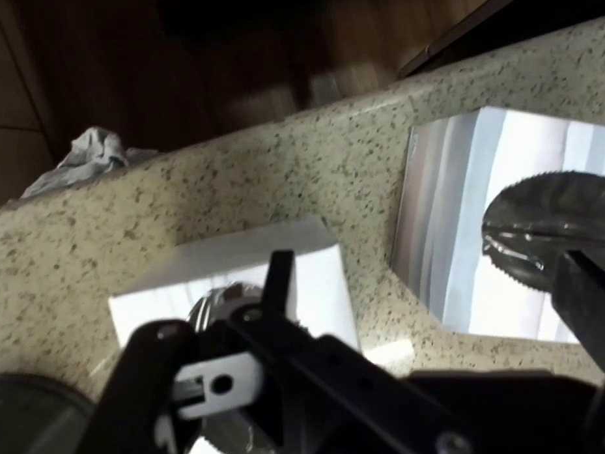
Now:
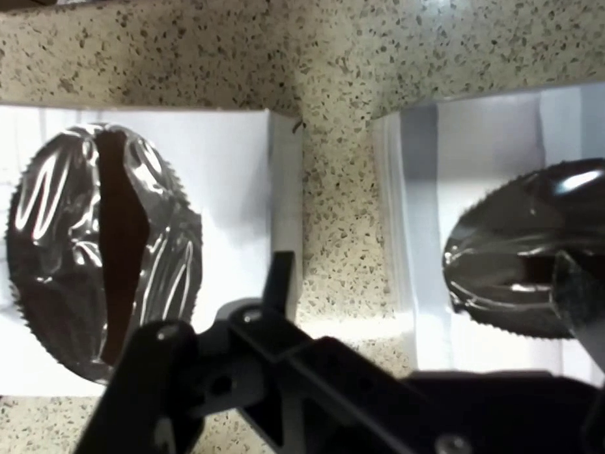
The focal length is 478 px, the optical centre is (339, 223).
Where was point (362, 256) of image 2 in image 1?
[389, 312]
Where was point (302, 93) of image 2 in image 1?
[316, 197]
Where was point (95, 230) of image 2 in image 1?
hidden
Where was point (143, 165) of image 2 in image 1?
hidden
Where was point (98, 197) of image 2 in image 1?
hidden
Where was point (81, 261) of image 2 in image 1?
hidden
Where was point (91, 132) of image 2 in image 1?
[221, 290]
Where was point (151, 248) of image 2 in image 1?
hidden
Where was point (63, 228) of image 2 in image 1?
hidden
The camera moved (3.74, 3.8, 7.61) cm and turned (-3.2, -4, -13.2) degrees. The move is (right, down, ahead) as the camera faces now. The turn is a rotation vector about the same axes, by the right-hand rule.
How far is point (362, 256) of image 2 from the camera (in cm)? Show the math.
In image 1: (389, 312)
Lens distortion: small
With the camera's turn undone = (389, 312) rotated by (3.2, 4, 13.2) degrees = (403, 298)
Shift in y = 298 - 256 = 42 px
Pixels from centre = 298 - 223 = 75 px
Depth = (focal length × move down - pixels from centre × move ahead) / shift = (478 × 3.8 - 75 × 7.61) / 42 = (1816.4 - 570.75) / 42 = 1245.65 / 42 = 29.7 cm
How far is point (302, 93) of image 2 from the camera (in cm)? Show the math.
In image 1: (316, 197)
Lens distortion: small
With the camera's turn undone = (316, 197) rotated by (3.2, 4, 13.2) degrees = (359, 170)
Shift in y = 170 - 93 = 77 px
Pixels from centre = 170 - 223 = -53 px
Depth = (focal length × move down - pixels from centre × move ahead) / shift = (478 × 3.8 - (-53) × 7.61) / 77 = (1816.4 - (-403.33)) / 77 = 2219.73 / 77 = 28.8 cm
